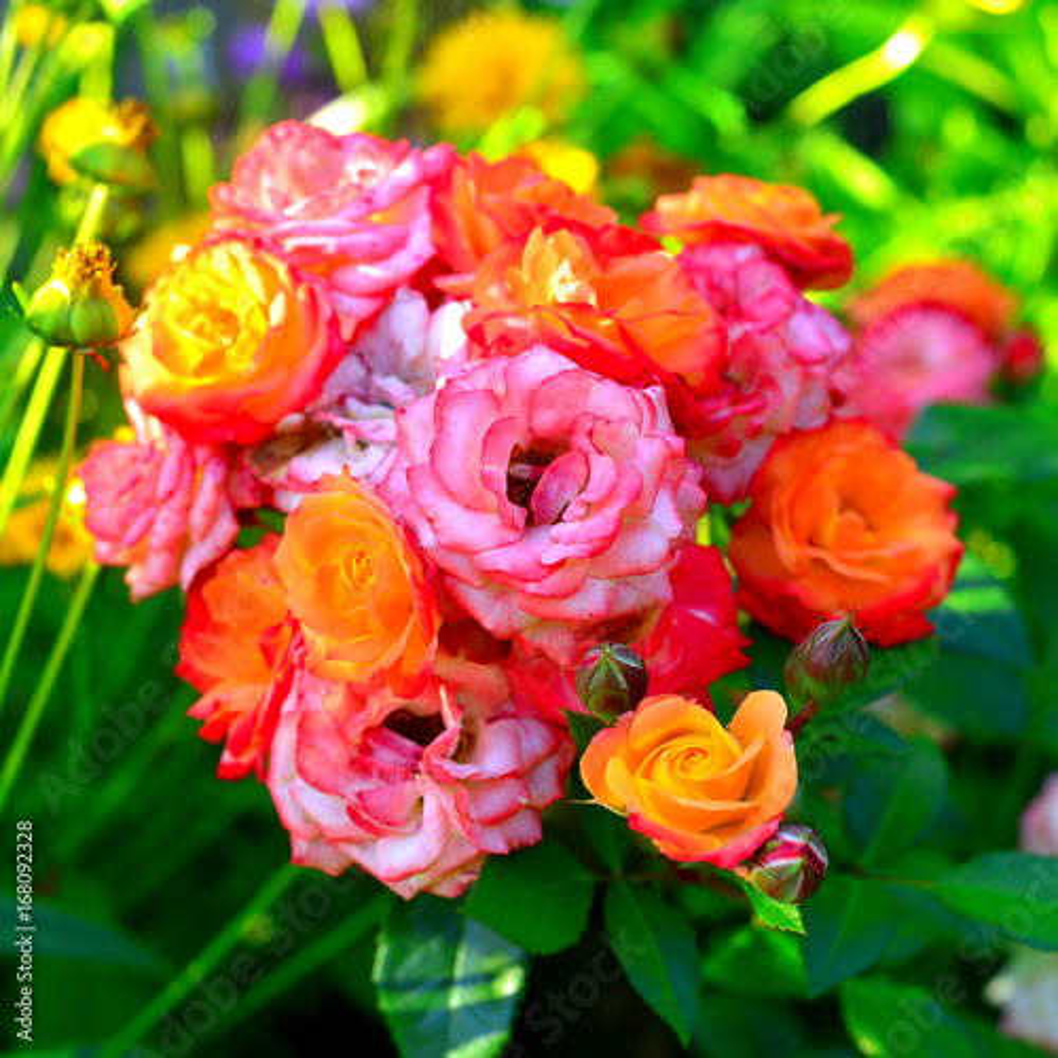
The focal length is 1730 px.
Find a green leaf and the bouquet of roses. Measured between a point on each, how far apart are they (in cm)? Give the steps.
Green leaf: pixel (657, 953), depth ≈ 37.0 cm
Bouquet of roses: pixel (527, 494), depth ≈ 35.6 cm
Gap across the image ≈ 10.2 cm
Depth gap = 37.0 - 35.6 = 1.4 cm
Distance = √(gap across the image² + depth gap²) = √(10.2² + 1.4²) = 10.3 cm
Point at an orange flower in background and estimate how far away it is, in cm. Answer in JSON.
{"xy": [599, 307], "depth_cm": 36.8}
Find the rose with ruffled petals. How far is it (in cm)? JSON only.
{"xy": [546, 498], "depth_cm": 34.5}
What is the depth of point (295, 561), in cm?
34.0
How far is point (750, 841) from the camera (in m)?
0.323
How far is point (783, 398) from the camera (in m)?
0.393
